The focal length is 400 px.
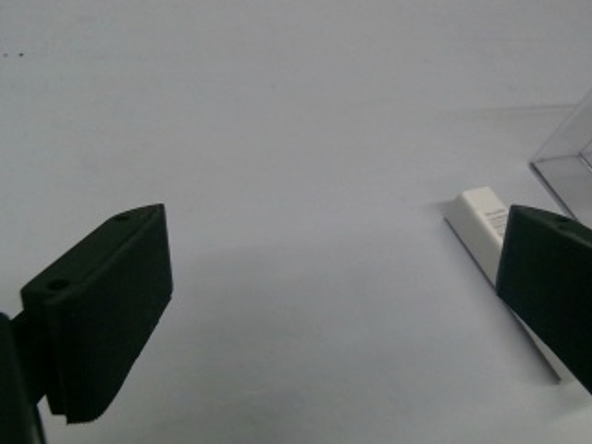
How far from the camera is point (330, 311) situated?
6.55 inches

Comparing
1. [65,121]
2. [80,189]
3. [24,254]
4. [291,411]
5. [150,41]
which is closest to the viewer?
[291,411]

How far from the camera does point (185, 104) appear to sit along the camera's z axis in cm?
22.7

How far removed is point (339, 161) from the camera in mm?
217

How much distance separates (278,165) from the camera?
21.0 centimetres

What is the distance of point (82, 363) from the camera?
6.8cm

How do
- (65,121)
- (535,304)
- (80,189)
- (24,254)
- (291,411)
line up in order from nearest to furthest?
(535,304) → (291,411) → (24,254) → (80,189) → (65,121)

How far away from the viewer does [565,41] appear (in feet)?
1.120

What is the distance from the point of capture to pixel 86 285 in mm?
68

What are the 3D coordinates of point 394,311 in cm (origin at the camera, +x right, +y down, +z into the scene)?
(4.2, 3.8, 17.0)

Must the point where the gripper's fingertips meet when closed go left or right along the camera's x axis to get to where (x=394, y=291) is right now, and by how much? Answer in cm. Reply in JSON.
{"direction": "right", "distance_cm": 3.0}

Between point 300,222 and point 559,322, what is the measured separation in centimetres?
12.2

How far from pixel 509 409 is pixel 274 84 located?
0.209 metres

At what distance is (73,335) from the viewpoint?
66mm

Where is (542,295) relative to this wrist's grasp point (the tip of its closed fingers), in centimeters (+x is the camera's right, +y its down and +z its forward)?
(4.1, 1.4, -2.4)

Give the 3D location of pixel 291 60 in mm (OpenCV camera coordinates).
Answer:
(-3, -107, 266)

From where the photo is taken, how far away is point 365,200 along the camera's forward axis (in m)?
0.204

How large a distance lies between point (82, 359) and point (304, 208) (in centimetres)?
13.8

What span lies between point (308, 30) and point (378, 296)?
209mm

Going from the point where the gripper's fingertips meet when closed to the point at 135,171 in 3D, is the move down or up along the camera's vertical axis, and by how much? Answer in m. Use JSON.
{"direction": "up", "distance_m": 0.026}

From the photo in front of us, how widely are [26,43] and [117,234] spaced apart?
223 mm

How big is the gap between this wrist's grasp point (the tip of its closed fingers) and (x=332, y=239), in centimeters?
7.7

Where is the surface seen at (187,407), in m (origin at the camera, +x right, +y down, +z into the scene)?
(-0.037, 0.064, 0.139)

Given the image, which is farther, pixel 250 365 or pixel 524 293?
pixel 250 365

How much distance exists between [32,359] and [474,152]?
237 mm

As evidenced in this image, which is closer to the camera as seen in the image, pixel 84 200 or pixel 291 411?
pixel 291 411

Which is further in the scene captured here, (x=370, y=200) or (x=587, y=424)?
(x=370, y=200)
